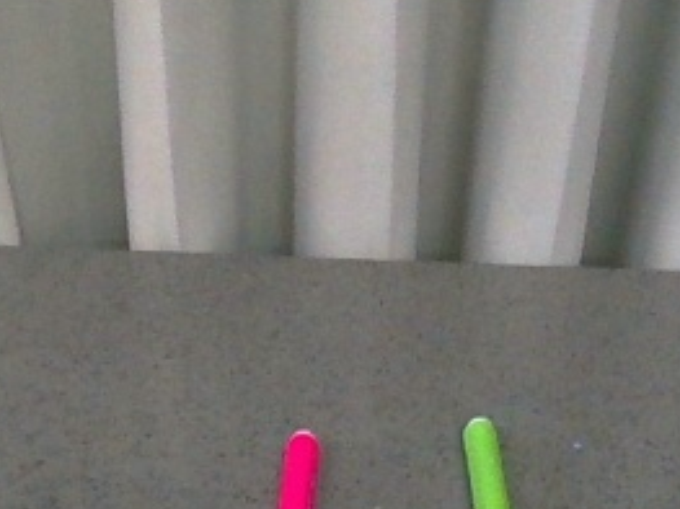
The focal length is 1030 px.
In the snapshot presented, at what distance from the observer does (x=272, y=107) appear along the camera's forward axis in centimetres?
64.7

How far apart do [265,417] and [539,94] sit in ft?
0.801

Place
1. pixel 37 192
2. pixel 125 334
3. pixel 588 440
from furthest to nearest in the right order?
pixel 37 192
pixel 125 334
pixel 588 440

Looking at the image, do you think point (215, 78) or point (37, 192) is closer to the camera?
point (215, 78)

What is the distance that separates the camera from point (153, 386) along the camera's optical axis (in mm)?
537

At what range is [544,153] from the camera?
2.031ft

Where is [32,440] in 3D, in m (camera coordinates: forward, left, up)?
(0.496, 0.151, -0.091)

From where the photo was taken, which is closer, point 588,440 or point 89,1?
point 588,440

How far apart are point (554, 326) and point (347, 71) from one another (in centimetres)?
18.8

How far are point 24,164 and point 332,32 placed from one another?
217 mm

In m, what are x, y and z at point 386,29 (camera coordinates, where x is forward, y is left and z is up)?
(0.568, -0.025, 0.124)

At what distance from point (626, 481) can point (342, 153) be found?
251 mm

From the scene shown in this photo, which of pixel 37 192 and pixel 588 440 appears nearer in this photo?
pixel 588 440

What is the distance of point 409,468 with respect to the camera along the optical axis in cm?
48.9

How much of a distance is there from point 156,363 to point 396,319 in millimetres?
141

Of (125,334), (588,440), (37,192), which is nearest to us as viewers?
(588,440)

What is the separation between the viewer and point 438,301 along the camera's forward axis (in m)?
0.618

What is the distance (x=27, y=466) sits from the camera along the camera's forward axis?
0.479 metres

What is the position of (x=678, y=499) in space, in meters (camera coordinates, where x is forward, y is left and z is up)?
(0.479, -0.151, -0.110)

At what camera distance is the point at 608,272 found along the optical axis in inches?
25.68

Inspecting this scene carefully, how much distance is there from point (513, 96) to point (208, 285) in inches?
8.37

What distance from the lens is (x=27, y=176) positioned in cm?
64.8

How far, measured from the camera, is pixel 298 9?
60.3cm
